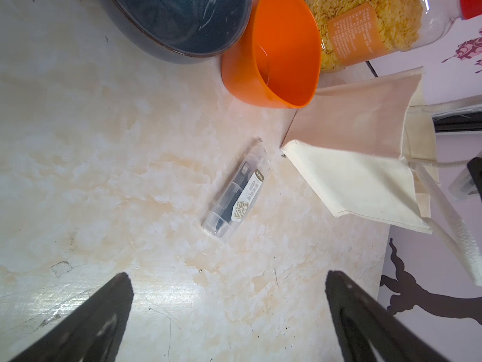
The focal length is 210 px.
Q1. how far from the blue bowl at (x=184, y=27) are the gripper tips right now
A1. 9.1 in

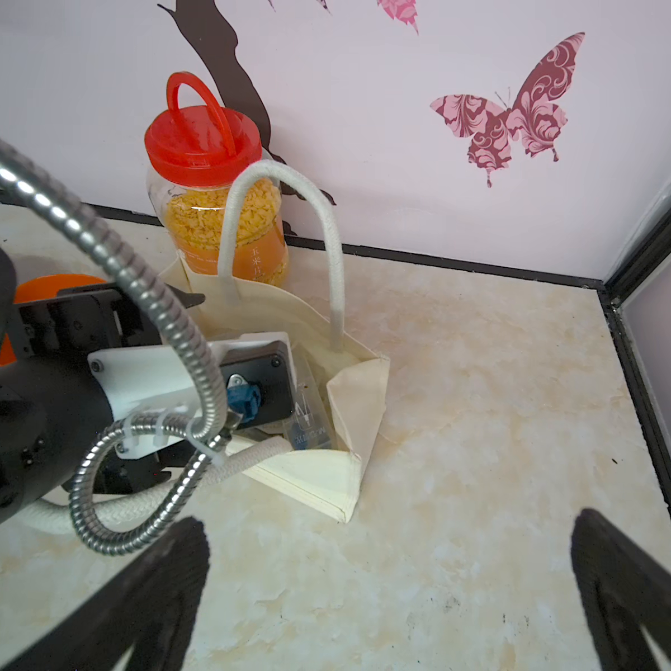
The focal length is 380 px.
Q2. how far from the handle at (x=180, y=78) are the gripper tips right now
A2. 16.4 in

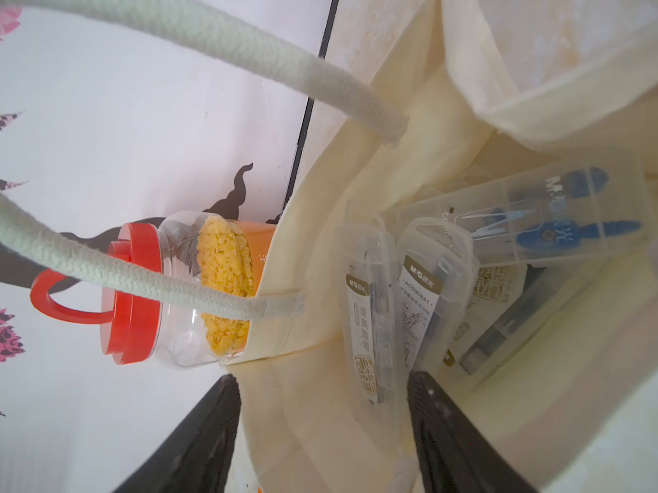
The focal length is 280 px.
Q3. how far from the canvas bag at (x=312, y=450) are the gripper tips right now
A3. 3.6 in

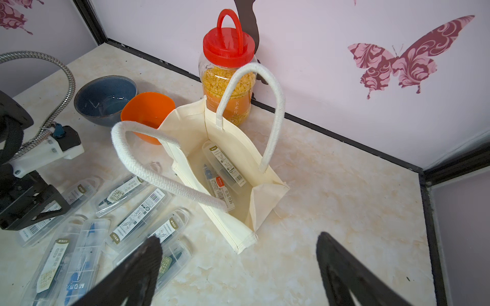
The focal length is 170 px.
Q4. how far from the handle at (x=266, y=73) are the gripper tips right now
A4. 6.7 in

